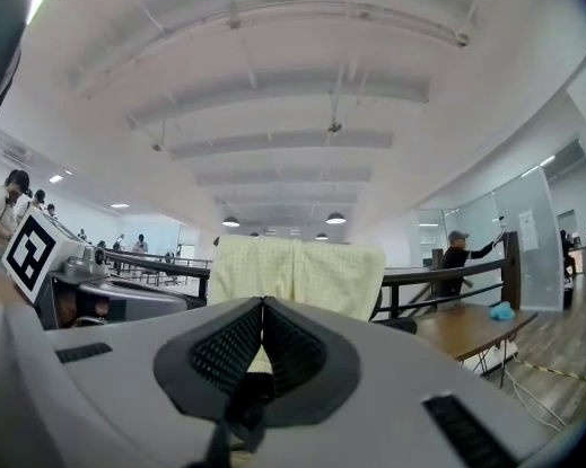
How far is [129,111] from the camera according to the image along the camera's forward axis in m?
1.81

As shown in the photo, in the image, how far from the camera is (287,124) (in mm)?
2948

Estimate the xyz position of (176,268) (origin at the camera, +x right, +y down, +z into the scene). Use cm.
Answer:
(-94.5, 31.3, 120.8)

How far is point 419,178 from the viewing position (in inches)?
113.50

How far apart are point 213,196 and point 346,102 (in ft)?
16.68

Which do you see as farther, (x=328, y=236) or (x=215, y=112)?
(x=328, y=236)

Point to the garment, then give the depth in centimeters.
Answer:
(296, 271), 19.3 centimeters

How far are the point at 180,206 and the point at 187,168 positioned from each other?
3.994ft

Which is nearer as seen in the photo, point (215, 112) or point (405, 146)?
point (215, 112)

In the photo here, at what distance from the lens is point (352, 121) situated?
2.79 m

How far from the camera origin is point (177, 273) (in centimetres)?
121.6

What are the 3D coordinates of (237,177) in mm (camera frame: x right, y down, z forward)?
(-1606, -1654, 4630)

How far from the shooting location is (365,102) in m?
2.32

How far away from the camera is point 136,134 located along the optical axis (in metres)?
2.37

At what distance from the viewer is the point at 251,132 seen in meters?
3.11

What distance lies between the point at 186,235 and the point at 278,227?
3.60 metres

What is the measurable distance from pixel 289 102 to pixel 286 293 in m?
3.18
